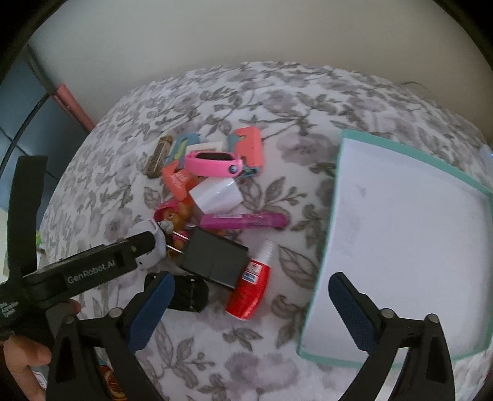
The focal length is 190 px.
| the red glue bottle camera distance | 0.15m |
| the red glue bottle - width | 0.02m |
